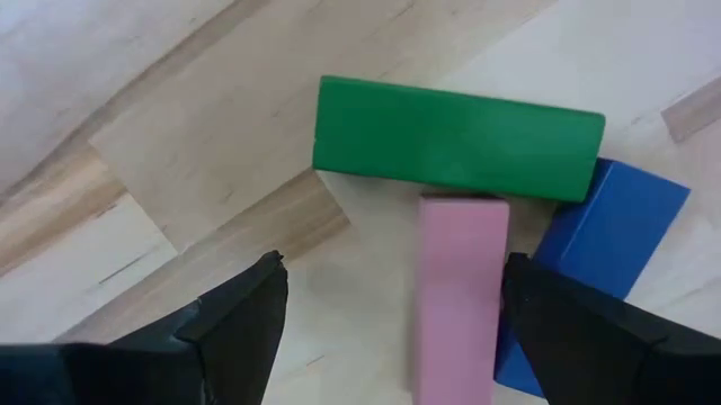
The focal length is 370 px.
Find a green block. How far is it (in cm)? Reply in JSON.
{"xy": [442, 138], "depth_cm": 9.5}
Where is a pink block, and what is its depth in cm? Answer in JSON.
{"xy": [464, 224], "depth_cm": 10.1}
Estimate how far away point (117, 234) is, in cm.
11.6
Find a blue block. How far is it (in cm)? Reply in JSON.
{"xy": [604, 234], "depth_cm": 10.0}
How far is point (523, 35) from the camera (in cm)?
10.1
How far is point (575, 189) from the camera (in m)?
0.097
